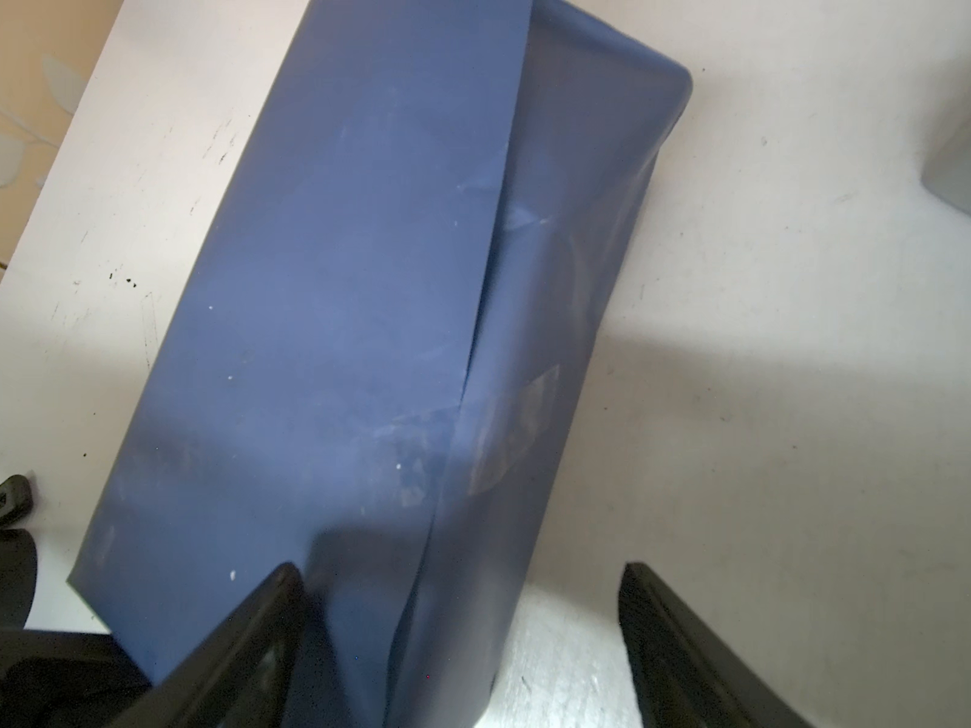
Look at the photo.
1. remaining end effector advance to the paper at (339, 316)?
Approximately 1.5 inches.
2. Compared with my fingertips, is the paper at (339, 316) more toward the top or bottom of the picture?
Top.
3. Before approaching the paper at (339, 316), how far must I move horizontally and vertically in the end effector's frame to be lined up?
Left by 1.2 inches / up by 1.9 inches.
